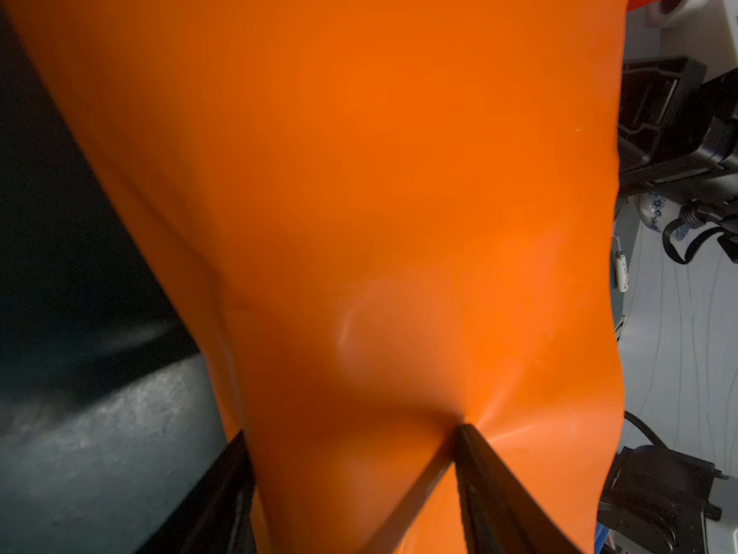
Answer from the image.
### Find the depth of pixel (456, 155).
62mm

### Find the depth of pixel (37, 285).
80mm

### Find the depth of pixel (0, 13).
65mm

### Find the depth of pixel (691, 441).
579mm

